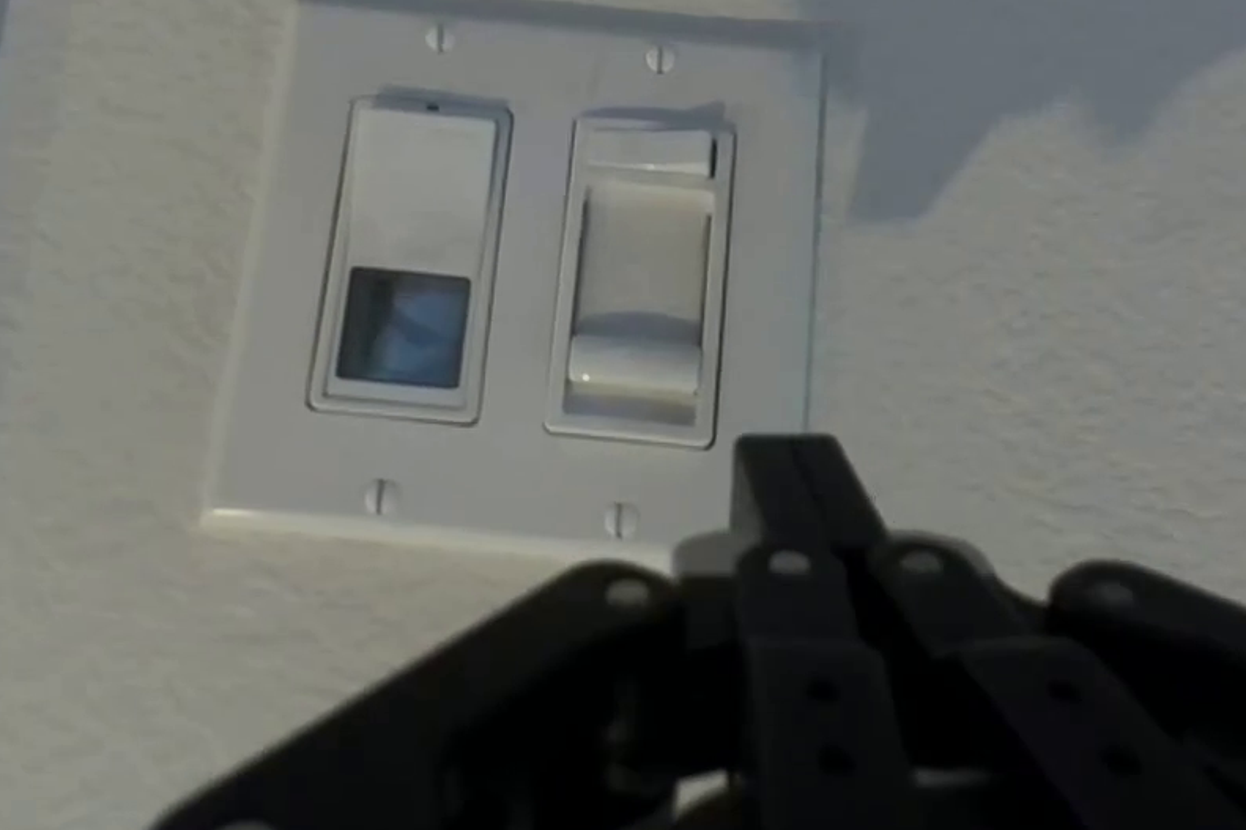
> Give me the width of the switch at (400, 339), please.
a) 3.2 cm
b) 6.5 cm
a
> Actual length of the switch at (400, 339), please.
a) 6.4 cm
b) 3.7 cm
a
